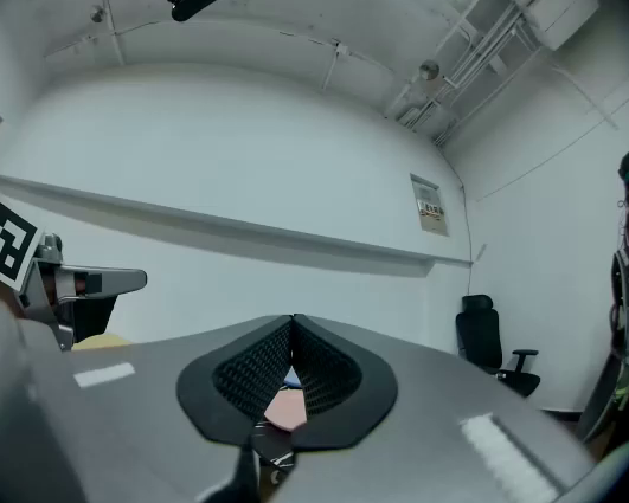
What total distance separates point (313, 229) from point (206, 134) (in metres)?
0.90

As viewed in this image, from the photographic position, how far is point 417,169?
1.49 m

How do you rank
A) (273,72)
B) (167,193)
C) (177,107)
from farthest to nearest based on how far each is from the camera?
(273,72) → (177,107) → (167,193)

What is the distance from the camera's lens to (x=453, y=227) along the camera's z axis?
1.47 m

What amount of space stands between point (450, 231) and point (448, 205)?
0.995ft

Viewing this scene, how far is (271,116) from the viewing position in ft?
3.40

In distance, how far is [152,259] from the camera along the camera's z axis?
2.415ft

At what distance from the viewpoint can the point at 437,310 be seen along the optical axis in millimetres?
1291

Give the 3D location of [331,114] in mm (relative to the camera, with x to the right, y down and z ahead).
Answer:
(166, -1168, 1260)

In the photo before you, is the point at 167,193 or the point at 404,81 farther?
the point at 404,81

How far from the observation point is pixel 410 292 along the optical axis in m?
1.31

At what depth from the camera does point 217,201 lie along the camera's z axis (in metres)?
0.79

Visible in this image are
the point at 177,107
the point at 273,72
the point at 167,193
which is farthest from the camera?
the point at 273,72

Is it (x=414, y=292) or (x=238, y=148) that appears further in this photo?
(x=414, y=292)

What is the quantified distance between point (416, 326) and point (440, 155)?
1983 mm

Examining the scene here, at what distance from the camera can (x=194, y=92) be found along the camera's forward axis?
0.86m

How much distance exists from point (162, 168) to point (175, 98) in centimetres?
70.9

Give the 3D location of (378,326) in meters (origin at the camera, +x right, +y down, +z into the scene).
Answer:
(0.430, 0.504, 1.149)

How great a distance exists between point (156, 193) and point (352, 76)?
191.7 cm

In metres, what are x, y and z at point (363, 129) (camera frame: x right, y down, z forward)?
(0.457, -1.071, 1.348)

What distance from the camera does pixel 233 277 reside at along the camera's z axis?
0.89 metres

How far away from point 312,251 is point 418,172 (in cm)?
131.6

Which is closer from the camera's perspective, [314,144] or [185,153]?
[185,153]
